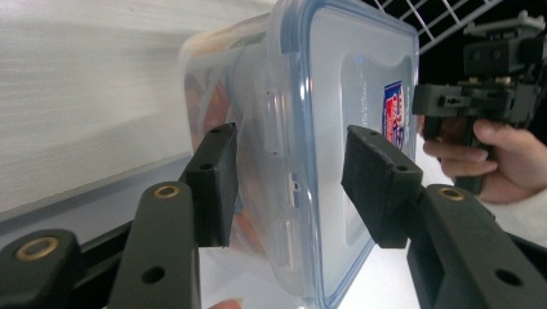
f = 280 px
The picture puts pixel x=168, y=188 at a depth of 7.4 cm.
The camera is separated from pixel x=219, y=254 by 15.3 cm.
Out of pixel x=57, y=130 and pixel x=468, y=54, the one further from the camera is pixel x=468, y=54.
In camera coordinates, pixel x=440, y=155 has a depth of 27.8 cm.
